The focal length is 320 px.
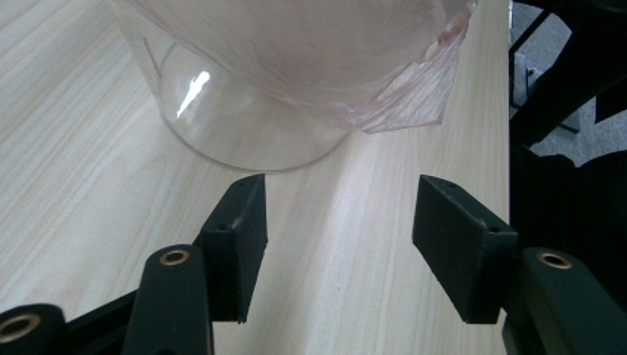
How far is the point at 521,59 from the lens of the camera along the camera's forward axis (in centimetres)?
132.8

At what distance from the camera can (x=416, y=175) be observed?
0.750ft

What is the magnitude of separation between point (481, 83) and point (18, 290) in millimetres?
347

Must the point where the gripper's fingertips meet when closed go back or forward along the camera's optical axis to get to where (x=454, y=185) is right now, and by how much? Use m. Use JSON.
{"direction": "back", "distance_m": 0.019}

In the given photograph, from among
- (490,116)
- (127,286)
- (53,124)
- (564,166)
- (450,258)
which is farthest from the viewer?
(564,166)

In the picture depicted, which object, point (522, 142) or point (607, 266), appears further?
point (522, 142)

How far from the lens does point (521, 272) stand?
0.222 feet

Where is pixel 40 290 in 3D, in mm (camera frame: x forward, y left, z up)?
(156, 133, -55)

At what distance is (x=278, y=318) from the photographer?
17.2 cm

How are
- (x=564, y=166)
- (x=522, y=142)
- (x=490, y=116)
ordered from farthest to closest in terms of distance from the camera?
(x=522, y=142)
(x=564, y=166)
(x=490, y=116)

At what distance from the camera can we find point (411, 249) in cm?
20.4

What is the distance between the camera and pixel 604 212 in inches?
11.84

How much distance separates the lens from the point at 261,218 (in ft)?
0.32

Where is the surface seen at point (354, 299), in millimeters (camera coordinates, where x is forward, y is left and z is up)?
(184, -23, -70)

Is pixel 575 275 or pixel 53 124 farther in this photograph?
pixel 53 124

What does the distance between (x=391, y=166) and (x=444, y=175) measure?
0.04 meters

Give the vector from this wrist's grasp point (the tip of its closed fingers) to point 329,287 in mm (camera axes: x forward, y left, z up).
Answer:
(70, 1, -56)

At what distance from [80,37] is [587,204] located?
0.47 m

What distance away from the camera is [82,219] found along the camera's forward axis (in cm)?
17.3

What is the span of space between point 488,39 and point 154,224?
0.33 m

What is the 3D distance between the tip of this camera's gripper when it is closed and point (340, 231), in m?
0.09

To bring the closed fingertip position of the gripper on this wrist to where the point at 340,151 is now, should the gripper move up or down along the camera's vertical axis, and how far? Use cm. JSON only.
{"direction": "up", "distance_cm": 2.6}

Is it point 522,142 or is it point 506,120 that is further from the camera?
point 522,142

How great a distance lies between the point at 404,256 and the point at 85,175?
0.20 meters

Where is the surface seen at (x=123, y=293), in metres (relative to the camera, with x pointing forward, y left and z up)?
(0.162, 0.097, -0.059)

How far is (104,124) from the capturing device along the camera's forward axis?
19.7 cm

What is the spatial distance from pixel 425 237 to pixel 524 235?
12.17 inches
